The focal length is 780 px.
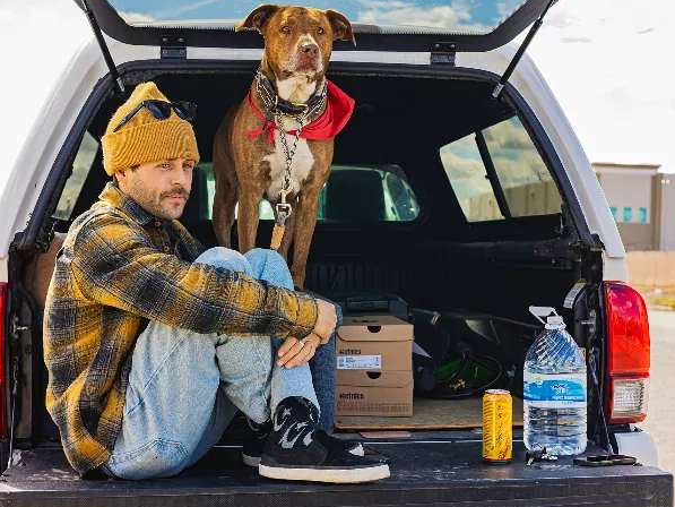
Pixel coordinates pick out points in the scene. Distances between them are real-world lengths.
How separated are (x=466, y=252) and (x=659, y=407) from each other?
2953 millimetres

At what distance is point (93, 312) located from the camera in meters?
2.10

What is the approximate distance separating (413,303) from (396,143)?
40.4 inches

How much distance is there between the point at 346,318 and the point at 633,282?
3185 centimetres

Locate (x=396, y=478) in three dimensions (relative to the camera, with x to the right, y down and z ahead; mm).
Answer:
(158, 604, 2089)

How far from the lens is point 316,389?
252 cm

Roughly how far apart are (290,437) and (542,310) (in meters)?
1.27

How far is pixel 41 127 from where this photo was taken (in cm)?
251

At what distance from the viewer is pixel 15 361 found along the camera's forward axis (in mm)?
2365

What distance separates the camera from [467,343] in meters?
4.04

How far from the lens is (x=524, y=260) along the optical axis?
352cm

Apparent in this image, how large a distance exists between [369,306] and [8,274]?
170cm

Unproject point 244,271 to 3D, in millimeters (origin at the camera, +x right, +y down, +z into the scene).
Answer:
(-264, 50, 2216)

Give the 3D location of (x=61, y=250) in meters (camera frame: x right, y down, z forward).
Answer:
(-0.75, -0.01, 2.11)

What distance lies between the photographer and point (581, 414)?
2540 millimetres

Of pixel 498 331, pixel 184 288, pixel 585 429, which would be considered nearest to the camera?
pixel 184 288

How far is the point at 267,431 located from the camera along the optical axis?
2319mm

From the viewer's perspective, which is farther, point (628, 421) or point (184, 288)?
point (628, 421)

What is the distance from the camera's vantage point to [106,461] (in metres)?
2.09

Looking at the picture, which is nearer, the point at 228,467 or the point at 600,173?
the point at 228,467

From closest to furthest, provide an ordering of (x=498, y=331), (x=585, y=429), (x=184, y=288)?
(x=184, y=288) → (x=585, y=429) → (x=498, y=331)

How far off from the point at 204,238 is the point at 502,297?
79.4 inches
